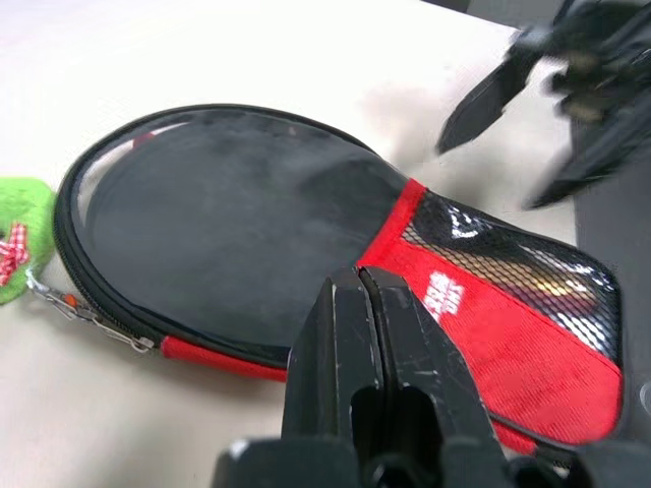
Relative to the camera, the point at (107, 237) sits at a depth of 17.7 centimeters.
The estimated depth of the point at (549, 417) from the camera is 15.1 centimeters.
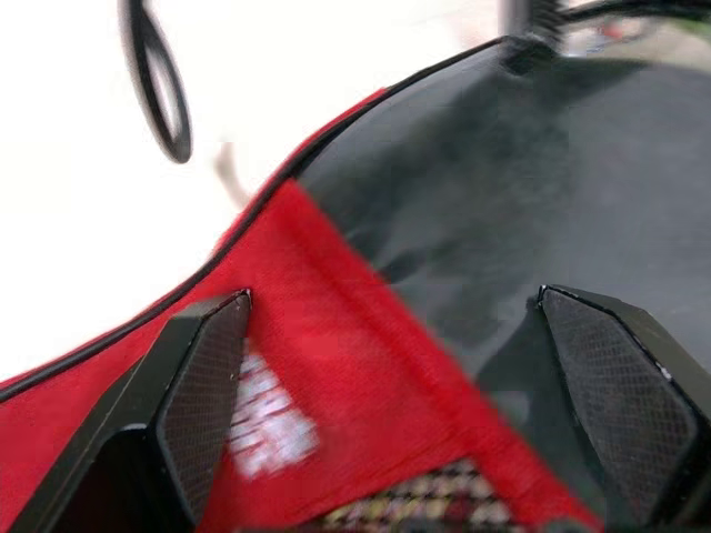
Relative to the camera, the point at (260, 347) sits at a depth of 10.2 centimeters.
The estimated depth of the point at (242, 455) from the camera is 9.0 centimeters.
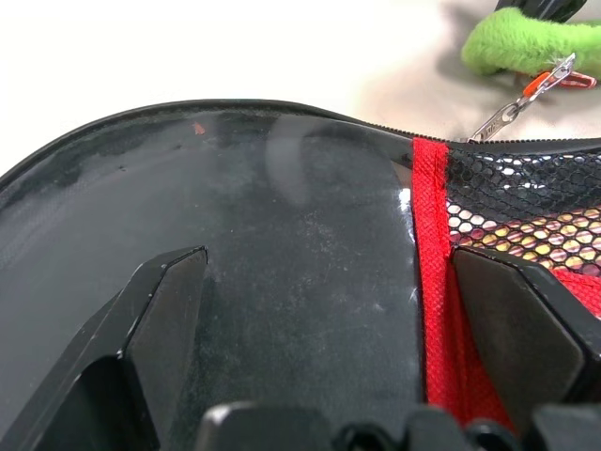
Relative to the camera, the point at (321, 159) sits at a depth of 12.6 centimeters.
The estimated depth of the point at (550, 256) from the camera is 10.1 centimeters.
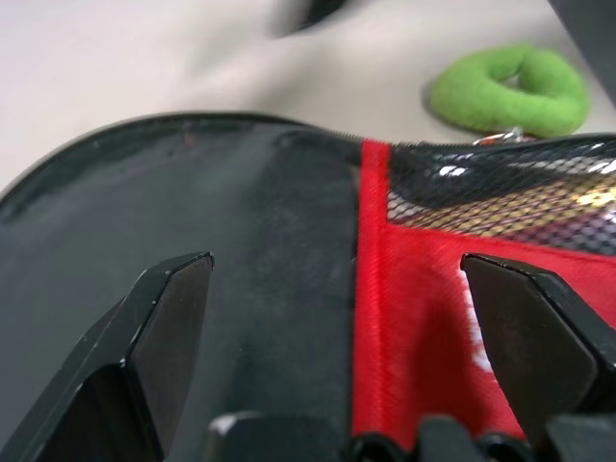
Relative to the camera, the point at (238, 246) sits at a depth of 13.8 centimeters.
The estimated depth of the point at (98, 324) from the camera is 6.5 centimeters.
